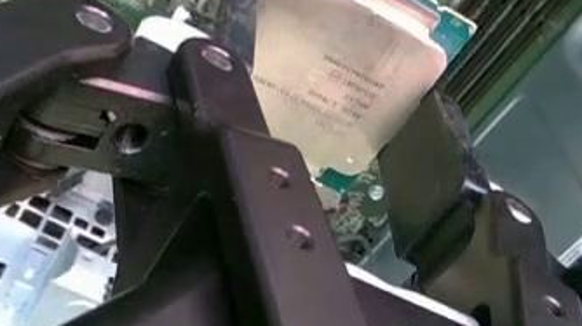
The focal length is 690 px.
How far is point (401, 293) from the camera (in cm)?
9.1
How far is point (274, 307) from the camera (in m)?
0.067
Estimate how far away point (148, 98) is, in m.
0.102
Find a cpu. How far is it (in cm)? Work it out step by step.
Pixel: (349, 63)
Opposite edges: (254, 11), (411, 109)
Size in pixels = √((411 − 254)² + (109 − 11)²) = 185 px
Actual size ≈ 4.0 cm
Distance = focal length × actual size ÷ size in pixels = 690 × 4.0 ÷ 185 = 14.9 cm
